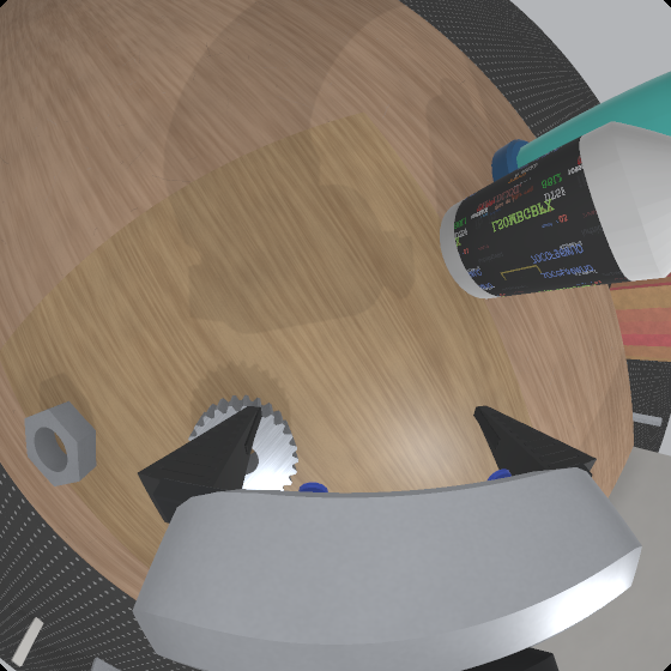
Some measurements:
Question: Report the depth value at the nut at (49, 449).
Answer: 0.095 metres

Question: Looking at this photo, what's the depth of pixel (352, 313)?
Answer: 0.149 metres

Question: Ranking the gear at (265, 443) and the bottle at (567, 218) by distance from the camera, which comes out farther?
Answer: The gear

